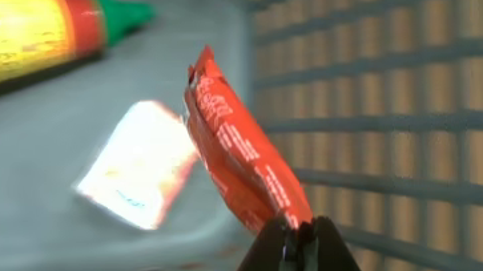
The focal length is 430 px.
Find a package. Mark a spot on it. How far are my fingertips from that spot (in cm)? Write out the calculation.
Where the fingertips would meet: at (295, 240), depth: about 9.5 cm
Package: at (132, 183), depth: about 30.4 cm
Ahead = object depth - fingertip depth = 30.4 - 9.5 = 20.9 cm
Right of the fingertips: about -11.8 cm
Down from the fingertips: about 3.4 cm
Distance = sqrt(ahead^2 + right^2 + down^2) = sqrt(20.9^2 + (-11.8)^2 + 3.4^2) = 24.2 cm
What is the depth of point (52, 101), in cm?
28.5
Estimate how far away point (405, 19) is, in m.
0.230
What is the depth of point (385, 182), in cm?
24.1
